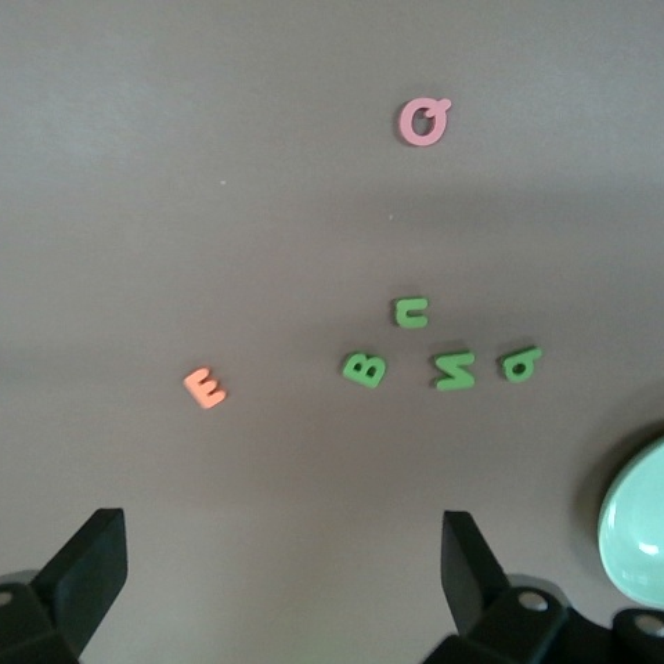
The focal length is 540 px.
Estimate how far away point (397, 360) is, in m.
0.443
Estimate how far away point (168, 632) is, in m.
0.519
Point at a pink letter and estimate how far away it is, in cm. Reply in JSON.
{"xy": [433, 109], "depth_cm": 37.6}
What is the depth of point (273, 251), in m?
0.409
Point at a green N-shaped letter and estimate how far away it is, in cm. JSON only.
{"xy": [458, 379], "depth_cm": 44.3}
